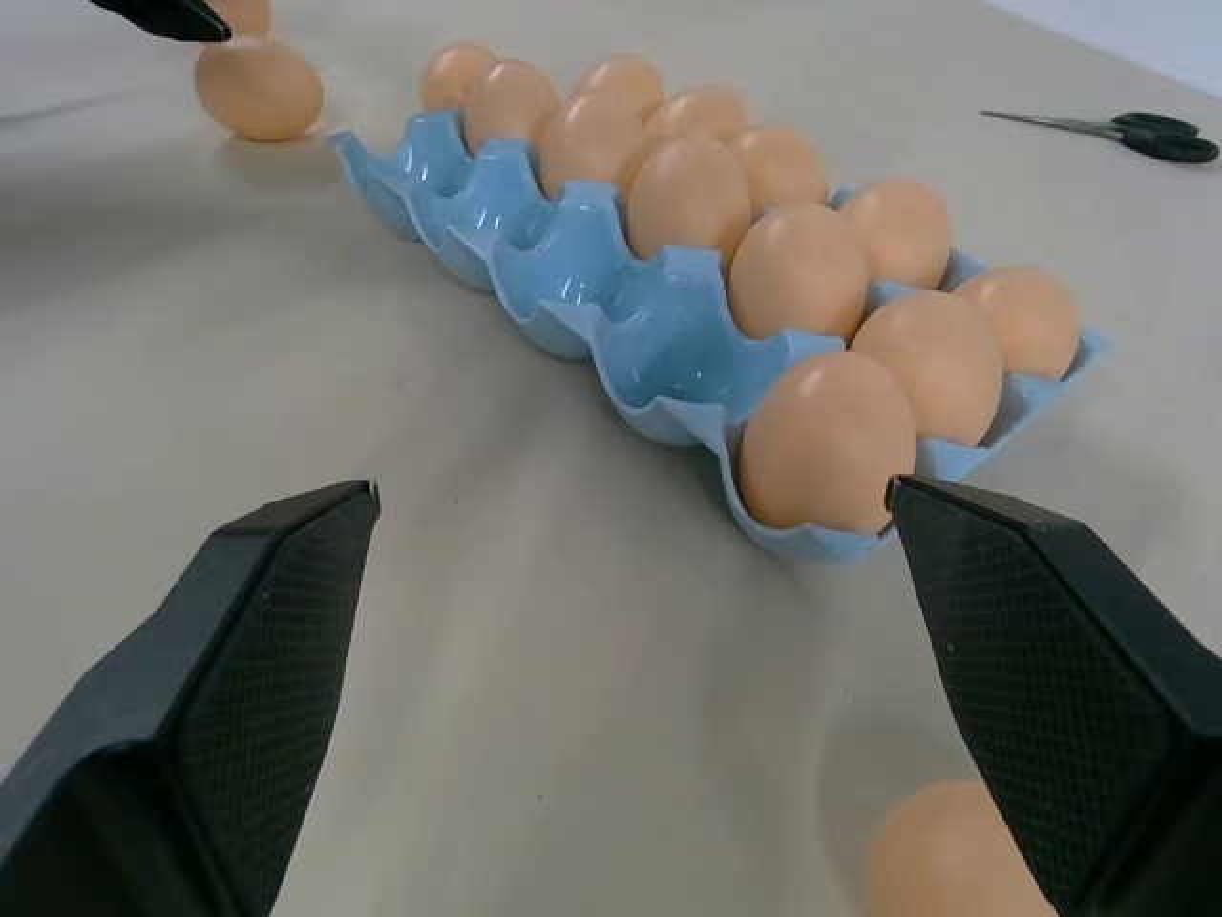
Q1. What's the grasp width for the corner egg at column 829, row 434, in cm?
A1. 3.9 cm.

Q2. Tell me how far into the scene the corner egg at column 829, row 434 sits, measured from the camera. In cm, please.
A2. 16.8 cm.

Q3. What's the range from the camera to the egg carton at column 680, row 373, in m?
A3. 0.224 m.

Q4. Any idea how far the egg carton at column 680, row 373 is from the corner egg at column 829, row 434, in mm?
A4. 65 mm.

